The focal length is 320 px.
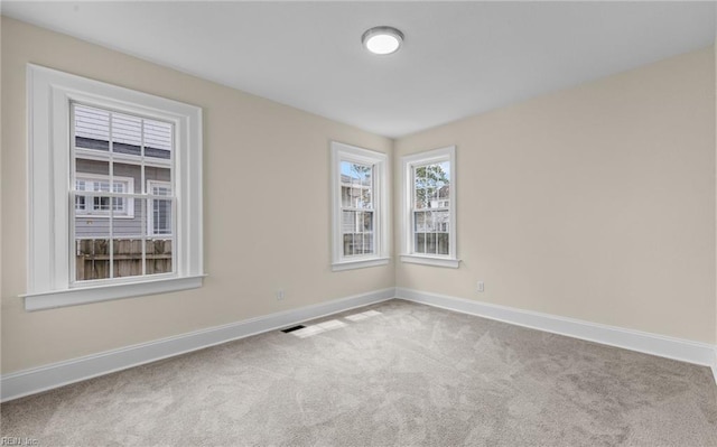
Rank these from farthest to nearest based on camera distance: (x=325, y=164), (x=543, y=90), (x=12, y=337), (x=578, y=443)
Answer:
1. (x=325, y=164)
2. (x=543, y=90)
3. (x=12, y=337)
4. (x=578, y=443)

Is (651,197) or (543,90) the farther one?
(543,90)

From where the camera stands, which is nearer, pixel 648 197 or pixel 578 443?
pixel 578 443

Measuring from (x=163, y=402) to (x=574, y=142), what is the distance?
4350mm

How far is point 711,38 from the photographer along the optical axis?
2.58 meters

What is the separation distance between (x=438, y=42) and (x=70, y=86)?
2.90 m

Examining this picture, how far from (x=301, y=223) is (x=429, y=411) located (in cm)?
263

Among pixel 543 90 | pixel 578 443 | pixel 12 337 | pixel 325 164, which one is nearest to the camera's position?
pixel 578 443

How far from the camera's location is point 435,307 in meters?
4.64

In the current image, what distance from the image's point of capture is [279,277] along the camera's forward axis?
3.86 metres

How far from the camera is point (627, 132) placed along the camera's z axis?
10.2ft

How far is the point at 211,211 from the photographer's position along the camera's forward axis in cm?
329

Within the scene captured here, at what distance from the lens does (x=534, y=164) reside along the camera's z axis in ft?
12.3

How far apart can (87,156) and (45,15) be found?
996 millimetres

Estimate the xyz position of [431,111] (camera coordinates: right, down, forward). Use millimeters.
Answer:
(932, -1423, 4125)

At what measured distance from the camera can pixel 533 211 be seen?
3.77m

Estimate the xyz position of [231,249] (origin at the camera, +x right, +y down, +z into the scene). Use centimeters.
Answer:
(-135, 27, 345)

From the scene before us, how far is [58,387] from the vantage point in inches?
96.1

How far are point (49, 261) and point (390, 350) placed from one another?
113 inches

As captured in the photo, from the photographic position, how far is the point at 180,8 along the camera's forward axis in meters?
2.21

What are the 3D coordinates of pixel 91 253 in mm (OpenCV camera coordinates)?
(-2224, 252, 2703)

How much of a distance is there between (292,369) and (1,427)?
69.8 inches

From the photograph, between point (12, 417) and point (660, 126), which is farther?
point (660, 126)
